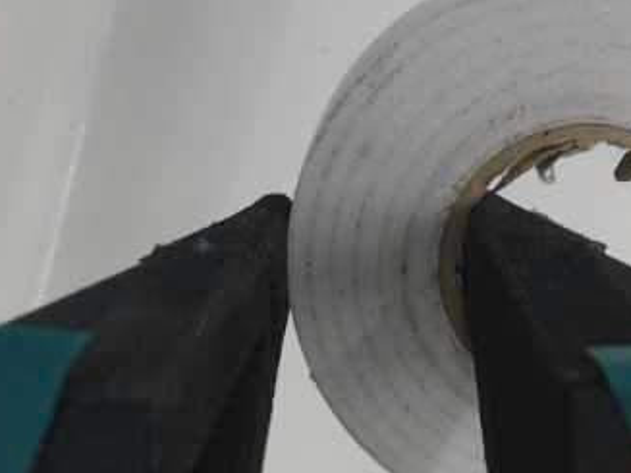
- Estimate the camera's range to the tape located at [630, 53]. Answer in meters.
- Looks like 0.138 m.
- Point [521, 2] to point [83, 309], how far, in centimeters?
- That's roughly 6.0 cm.
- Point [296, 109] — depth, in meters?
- Roughly 0.287 m.
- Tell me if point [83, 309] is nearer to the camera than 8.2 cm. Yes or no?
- no
